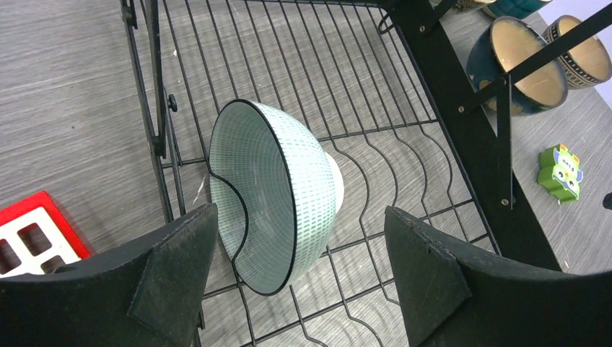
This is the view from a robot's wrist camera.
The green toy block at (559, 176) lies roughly 39.9 centimetres from the fingertips.
